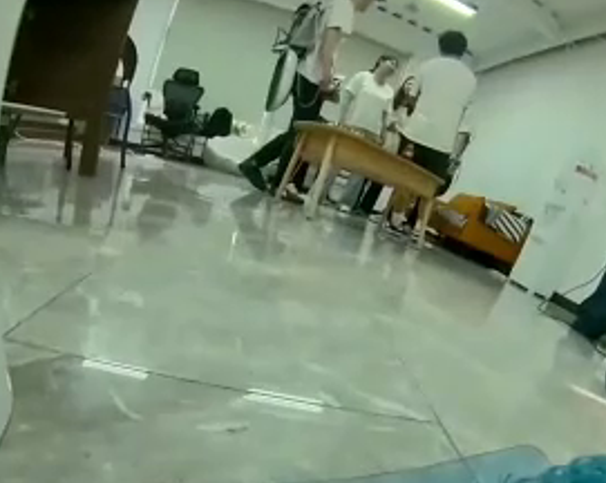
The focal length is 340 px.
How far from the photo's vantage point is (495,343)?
60.1cm

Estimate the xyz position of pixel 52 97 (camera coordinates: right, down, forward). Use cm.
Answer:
(-89.6, -58.0, 112.8)

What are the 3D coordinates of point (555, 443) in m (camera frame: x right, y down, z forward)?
(0.296, 0.213, 0.280)

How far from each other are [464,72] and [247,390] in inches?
115.80

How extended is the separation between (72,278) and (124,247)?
6.33 inches

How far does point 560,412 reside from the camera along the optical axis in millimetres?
366

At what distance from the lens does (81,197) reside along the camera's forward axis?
807mm

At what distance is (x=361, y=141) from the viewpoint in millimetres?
1733

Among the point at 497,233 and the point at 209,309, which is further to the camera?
the point at 497,233

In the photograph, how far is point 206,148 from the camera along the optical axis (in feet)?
15.066

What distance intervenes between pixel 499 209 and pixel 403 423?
125.72 inches

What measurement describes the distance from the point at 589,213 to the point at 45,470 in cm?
325.4

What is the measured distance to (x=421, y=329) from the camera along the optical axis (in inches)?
20.97

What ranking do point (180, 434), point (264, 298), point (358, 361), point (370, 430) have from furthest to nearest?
1. point (264, 298)
2. point (358, 361)
3. point (370, 430)
4. point (180, 434)

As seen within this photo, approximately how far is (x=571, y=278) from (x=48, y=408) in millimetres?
3190

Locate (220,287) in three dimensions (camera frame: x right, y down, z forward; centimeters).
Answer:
(-11.4, 6.0, 46.0)

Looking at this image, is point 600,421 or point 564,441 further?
point 600,421

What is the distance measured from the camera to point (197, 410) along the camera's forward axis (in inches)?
8.28

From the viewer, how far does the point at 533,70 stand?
3.704m

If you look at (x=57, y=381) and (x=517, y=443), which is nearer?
(x=57, y=381)

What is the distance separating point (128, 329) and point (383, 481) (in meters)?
0.256

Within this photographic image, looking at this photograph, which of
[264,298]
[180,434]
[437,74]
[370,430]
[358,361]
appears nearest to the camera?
[180,434]

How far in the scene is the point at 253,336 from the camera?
0.344m
